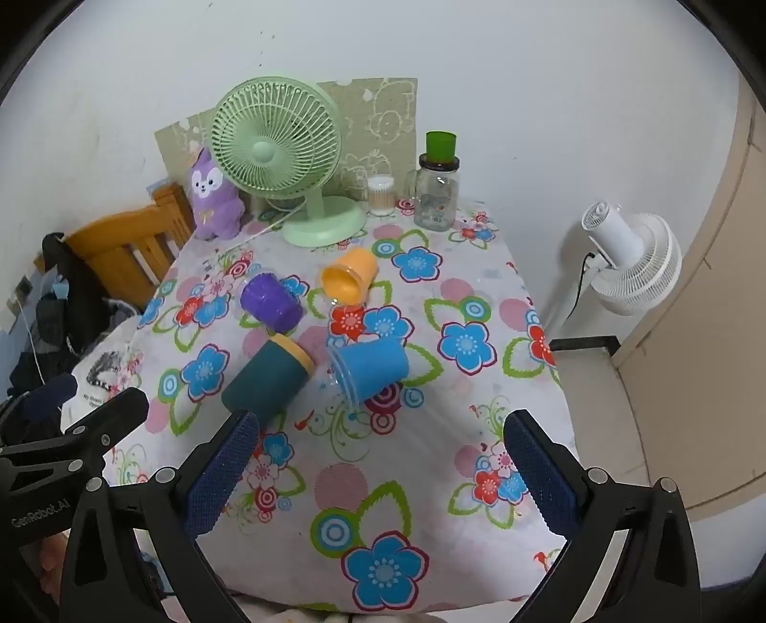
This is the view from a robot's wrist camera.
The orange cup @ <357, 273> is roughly 90 millimetres across.
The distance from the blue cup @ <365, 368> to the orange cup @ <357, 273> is 143 millimetres.
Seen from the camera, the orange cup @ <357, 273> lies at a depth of 385 millimetres.
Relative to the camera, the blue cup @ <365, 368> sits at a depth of 297 millimetres.
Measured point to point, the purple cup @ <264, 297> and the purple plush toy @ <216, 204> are 319 millimetres apart.
